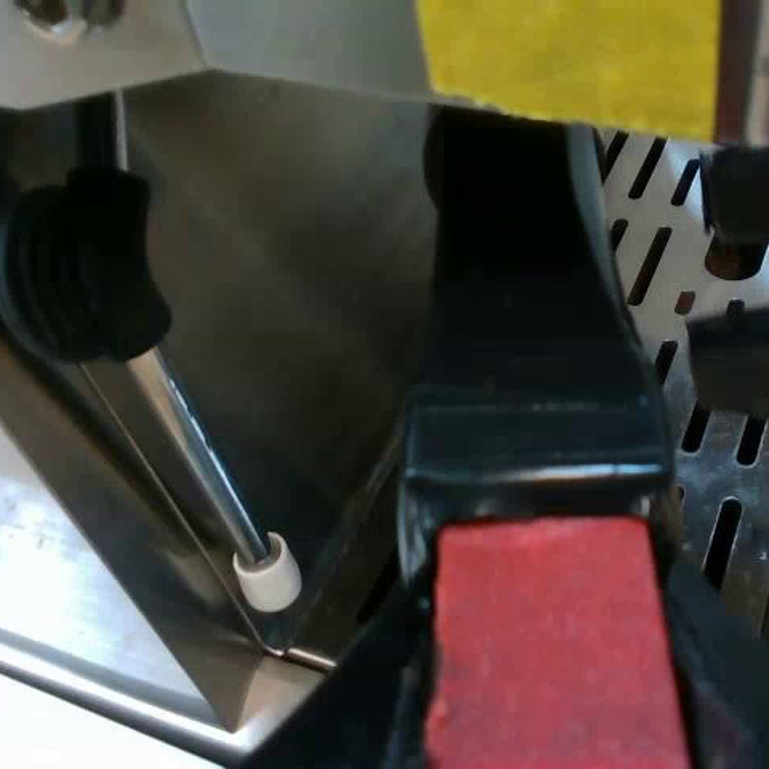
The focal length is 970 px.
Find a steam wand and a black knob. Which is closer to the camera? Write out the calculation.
Steam wand: pixel (268, 574), depth ≈ 21.2 cm
Black knob: pixel (71, 257), depth ≈ 14.3 cm
Comparison: 14.3 < 21.2
Closer: black knob
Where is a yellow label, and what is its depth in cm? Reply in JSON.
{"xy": [567, 56], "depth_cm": 8.0}
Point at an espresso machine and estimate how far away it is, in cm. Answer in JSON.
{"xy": [287, 337], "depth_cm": 21.1}
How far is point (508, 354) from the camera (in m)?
0.097
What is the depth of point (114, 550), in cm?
18.5
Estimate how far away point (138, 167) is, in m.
0.156
